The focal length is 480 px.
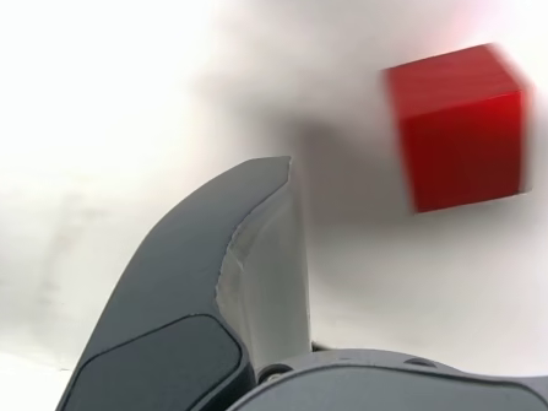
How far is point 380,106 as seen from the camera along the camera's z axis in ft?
0.62

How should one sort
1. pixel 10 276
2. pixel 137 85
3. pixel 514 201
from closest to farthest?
pixel 137 85 → pixel 514 201 → pixel 10 276

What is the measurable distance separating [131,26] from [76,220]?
104 mm

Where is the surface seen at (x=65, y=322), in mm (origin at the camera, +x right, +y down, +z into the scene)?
(-123, 69, 286)

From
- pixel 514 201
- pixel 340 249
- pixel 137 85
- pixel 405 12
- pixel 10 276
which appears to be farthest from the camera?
pixel 10 276

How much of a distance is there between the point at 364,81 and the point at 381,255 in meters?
0.09

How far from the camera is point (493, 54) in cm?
16.1

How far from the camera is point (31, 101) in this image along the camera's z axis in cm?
19.9

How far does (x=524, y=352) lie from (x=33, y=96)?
29.0 cm

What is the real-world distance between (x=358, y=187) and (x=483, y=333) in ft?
0.42

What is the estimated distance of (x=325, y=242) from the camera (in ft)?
0.77

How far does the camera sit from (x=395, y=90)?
161 mm

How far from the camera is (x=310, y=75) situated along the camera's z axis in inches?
7.22

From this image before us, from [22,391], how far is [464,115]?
34.0 cm

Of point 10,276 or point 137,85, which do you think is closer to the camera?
point 137,85

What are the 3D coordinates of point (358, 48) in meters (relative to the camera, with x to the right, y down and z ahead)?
(0.031, -0.058, 0.176)

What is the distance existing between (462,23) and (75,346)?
0.28m

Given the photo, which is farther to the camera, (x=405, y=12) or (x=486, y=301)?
(x=486, y=301)

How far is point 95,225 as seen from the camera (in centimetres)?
23.7

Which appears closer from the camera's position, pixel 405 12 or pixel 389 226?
pixel 405 12

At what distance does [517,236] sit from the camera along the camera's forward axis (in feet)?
0.73

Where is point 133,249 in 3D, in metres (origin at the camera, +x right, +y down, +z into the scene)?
(-0.071, 0.022, 0.245)

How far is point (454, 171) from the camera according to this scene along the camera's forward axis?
150 mm
